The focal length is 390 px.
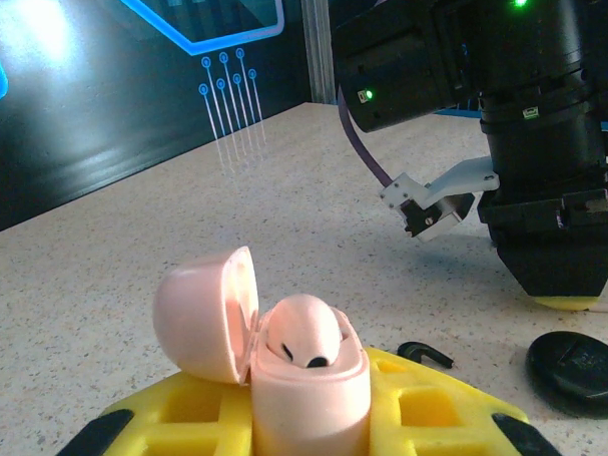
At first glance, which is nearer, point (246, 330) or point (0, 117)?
point (246, 330)

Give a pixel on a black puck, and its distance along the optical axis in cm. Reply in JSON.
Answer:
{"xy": [577, 360], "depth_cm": 20.3}

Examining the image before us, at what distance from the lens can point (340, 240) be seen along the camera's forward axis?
0.37 m

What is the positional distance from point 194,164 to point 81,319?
1.052ft

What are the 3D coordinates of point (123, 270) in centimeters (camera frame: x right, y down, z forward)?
(-17.1, 4.0, 36.9)

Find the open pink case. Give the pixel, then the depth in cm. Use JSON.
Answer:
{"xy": [201, 313], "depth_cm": 6.1}

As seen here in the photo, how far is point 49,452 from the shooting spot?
22.0cm

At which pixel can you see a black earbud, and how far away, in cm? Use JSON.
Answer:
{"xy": [421, 350], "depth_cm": 23.5}

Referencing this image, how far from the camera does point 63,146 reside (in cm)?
51.0

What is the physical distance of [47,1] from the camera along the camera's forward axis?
1.507ft

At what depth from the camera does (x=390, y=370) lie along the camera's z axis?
74mm

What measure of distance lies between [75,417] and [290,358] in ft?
0.79

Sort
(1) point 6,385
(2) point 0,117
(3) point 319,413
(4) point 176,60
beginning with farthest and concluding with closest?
(4) point 176,60 → (2) point 0,117 → (1) point 6,385 → (3) point 319,413

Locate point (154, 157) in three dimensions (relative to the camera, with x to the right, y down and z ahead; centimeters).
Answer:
(-23.4, -11.0, 60.9)

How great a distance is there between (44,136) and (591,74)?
0.56 m

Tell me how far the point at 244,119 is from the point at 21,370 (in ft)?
1.79

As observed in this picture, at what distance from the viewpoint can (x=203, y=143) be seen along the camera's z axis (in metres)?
0.67

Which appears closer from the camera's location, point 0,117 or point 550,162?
point 550,162

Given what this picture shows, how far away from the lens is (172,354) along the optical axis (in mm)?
64

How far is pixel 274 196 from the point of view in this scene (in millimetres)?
460
